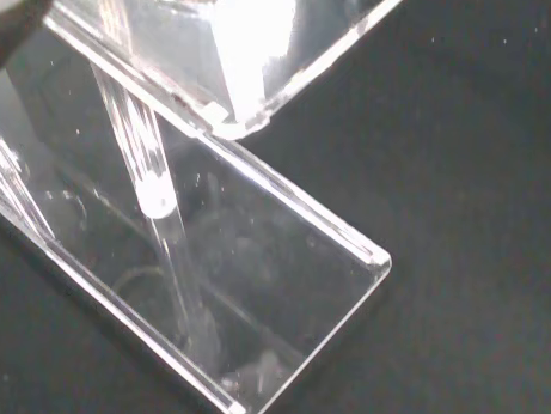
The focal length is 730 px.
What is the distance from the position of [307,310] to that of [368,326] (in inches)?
1.04

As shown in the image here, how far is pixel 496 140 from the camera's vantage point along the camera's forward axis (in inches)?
13.98

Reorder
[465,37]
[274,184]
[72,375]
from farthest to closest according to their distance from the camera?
[465,37], [274,184], [72,375]

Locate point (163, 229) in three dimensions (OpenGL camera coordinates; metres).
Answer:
(-0.050, -0.010, -0.330)

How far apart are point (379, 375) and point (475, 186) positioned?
105 mm

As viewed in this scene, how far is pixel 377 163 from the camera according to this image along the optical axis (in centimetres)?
34.9

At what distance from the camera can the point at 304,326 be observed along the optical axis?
0.304 meters

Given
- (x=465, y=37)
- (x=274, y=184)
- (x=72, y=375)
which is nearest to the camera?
(x=72, y=375)

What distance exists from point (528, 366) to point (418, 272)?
0.195 feet

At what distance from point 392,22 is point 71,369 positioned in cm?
24.2

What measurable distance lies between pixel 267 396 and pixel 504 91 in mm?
198

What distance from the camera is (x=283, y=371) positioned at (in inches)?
11.58

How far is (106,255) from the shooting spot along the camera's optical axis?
32.4 centimetres

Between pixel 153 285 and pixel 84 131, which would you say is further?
pixel 84 131

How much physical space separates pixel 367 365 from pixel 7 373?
0.145 metres

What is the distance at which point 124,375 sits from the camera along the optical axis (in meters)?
0.296

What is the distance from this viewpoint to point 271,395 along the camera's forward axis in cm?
28.9

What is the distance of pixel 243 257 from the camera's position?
0.321 m

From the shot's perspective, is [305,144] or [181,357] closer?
[181,357]

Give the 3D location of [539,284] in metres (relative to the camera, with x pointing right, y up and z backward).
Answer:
(0.115, -0.034, -0.314)

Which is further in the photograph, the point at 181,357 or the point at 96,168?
the point at 96,168

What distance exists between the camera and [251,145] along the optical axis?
355 millimetres

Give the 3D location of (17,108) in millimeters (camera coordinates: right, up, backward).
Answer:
(-126, 48, -367)
